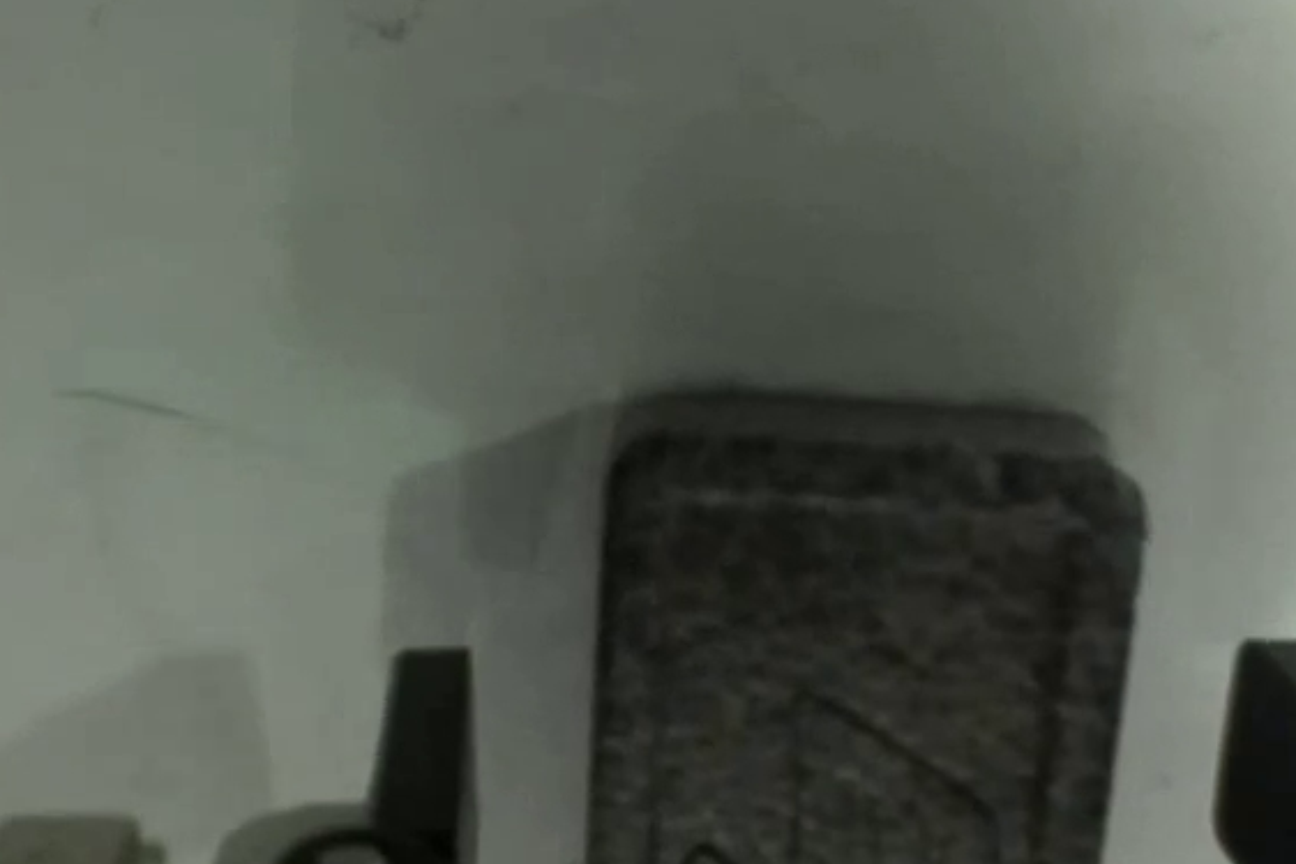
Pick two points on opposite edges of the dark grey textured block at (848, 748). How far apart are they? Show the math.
Physical span ≈ 4.8 cm
Opposite edges: (596, 732), (1110, 766)
Span in the image = √((1110 - 596)² + (766 - 732)²) = 515 px
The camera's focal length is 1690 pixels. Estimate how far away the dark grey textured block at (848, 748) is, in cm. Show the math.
Distance from the camera = focal length · physical span / span in the image = 1690 · 4.8 / 515 = 15.8 cm
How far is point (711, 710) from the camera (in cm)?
16.2
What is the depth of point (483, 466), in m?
0.190
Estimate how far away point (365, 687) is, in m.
0.196
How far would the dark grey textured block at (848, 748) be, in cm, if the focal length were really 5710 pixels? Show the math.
Distance from the camera = focal length · physical span / span in the image = 5710 · 4.8 / 515 = 53.2 cm
